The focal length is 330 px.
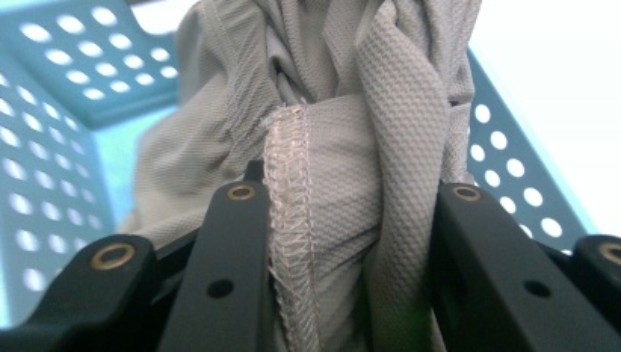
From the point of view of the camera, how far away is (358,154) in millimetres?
86

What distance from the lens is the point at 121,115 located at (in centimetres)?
21.2

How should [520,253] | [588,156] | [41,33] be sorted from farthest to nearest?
[588,156], [41,33], [520,253]

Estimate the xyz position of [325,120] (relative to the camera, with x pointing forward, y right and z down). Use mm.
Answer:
(91, 4, -15)

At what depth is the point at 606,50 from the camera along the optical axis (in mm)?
265

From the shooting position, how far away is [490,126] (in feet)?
0.514

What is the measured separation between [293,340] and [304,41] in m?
0.089

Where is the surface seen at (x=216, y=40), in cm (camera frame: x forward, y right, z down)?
(11.7, -3.4, -4.9)

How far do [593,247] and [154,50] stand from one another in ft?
0.692

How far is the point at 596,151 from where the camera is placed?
23.5 cm

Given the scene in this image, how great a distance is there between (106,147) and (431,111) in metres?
0.206

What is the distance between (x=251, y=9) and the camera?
11.5cm

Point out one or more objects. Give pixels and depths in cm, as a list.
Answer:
- cloth (334, 136): 8.8 cm
- basket wall (62, 108): 19.4 cm

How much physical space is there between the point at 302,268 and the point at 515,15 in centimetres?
29.8

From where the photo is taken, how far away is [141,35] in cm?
18.1

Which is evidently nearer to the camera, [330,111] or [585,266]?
[585,266]

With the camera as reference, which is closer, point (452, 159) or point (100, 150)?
point (452, 159)

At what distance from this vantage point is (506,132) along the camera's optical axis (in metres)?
0.149
